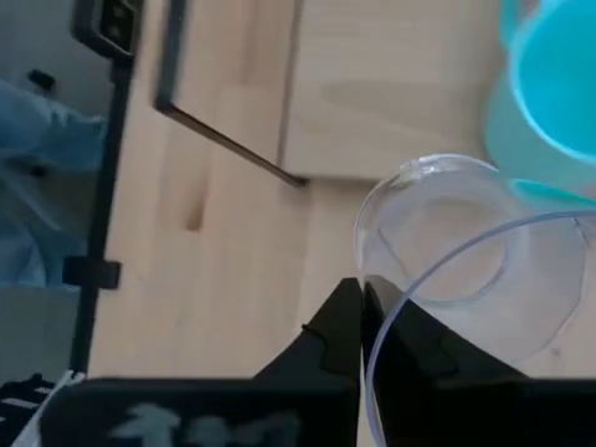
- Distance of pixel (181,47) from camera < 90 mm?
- No
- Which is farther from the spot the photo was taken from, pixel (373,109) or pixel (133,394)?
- Pixel (373,109)
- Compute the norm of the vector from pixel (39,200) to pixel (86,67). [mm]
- 489 mm
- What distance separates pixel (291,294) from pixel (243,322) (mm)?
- 47 mm
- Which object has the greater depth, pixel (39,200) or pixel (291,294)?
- Pixel (39,200)
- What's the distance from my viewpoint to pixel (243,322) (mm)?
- 338 mm
